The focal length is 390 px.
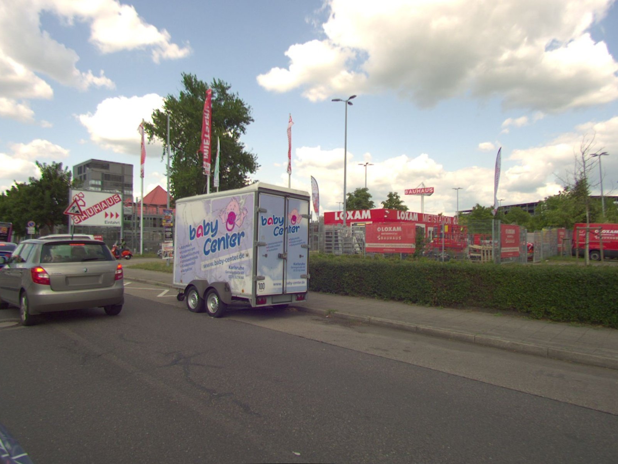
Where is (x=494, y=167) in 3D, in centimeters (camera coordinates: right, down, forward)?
(911, -309, 1931)

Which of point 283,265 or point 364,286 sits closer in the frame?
point 283,265

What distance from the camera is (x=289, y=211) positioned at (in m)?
7.98

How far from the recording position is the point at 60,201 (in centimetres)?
4132

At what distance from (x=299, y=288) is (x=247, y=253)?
1.46 meters

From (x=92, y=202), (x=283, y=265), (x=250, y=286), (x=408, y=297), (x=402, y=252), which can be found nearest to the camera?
(x=250, y=286)

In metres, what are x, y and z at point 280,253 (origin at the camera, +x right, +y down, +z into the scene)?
(-0.57, 0.41, 7.76)

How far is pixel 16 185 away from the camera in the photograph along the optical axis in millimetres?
54983

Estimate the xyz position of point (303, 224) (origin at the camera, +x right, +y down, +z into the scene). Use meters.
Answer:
(-0.13, -0.15, 8.28)

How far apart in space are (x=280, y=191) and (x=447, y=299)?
439cm

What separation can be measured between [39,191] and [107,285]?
1700 inches

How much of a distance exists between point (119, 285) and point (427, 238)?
18347 millimetres

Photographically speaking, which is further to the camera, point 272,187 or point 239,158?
point 239,158

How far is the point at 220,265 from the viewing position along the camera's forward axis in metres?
7.94

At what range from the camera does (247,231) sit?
293 inches

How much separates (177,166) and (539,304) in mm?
46080

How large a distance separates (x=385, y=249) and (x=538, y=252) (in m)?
10.8

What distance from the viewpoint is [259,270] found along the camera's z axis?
7.30 metres

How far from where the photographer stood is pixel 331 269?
10921 mm

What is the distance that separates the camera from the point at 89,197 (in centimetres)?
3158

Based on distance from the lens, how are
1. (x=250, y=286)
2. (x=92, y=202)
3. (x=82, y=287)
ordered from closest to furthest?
(x=82, y=287)
(x=250, y=286)
(x=92, y=202)

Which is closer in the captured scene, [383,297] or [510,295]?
[510,295]

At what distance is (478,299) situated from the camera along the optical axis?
28.5ft
